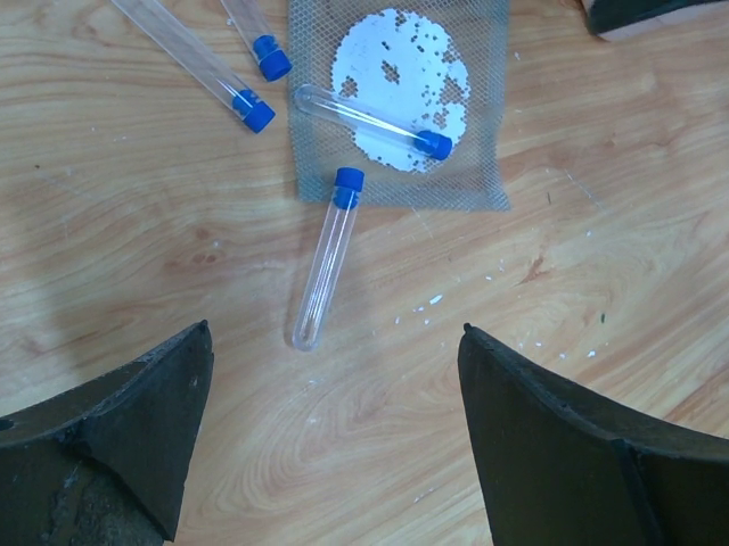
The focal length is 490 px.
[request] Give the tiny blue-capped tube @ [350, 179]'s location relative to the fingertip point as (x, y, z) in centimetres; axes follow the camera with x forward, y left, z up.
[reply] (7.1, -0.6, 6.2)
